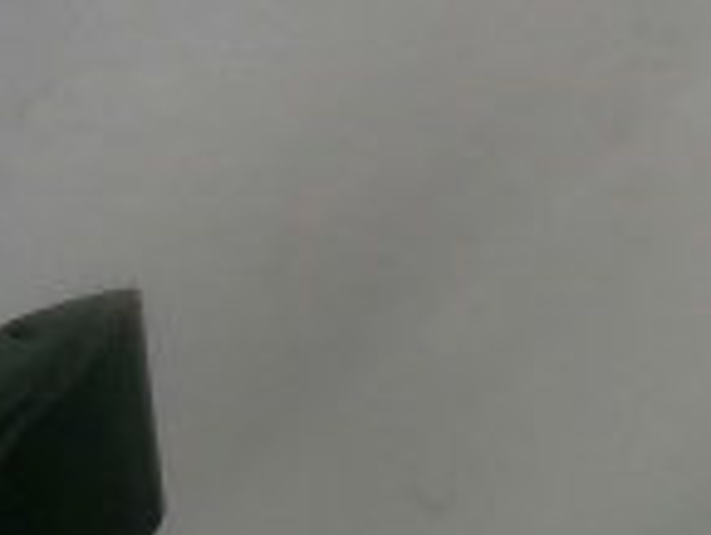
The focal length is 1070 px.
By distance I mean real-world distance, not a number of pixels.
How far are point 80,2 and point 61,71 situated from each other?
1.3cm

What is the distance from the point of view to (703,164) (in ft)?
0.653

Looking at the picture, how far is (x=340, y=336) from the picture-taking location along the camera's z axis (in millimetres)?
207

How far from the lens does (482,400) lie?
8.20 inches

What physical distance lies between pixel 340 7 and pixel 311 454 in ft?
0.280

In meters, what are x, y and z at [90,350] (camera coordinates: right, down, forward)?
(-0.021, 0.007, 0.090)

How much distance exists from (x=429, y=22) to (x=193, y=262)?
0.206ft

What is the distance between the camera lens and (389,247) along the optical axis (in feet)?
0.667

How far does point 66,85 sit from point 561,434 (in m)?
0.114

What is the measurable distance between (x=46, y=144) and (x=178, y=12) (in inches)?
1.35

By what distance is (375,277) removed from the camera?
204 millimetres

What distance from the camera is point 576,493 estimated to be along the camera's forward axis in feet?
0.693

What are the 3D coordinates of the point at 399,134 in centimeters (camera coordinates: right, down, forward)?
(0.9, -2.5, 20.0)

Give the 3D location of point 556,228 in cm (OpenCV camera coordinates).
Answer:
(3.9, -0.7, 20.2)

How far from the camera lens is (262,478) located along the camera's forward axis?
0.696 ft

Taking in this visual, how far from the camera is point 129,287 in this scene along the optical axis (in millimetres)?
206

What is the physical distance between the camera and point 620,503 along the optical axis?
211 millimetres
